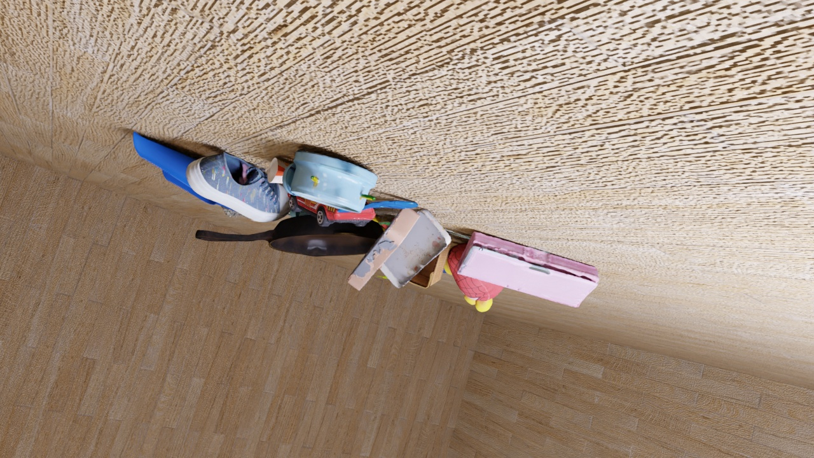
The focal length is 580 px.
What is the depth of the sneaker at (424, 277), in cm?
147.9
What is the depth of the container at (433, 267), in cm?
111.2
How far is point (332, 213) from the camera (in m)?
0.948
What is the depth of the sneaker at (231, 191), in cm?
102.3
